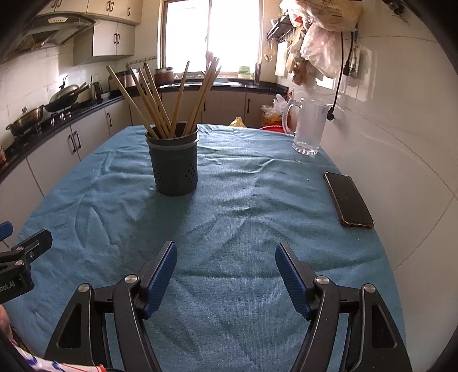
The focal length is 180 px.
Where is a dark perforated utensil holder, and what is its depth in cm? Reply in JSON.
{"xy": [175, 166], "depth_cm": 24.6}
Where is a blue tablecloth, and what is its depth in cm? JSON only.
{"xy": [243, 229], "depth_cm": 23.8}
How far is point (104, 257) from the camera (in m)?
0.18
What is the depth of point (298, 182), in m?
0.33
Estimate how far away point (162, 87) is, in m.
1.30
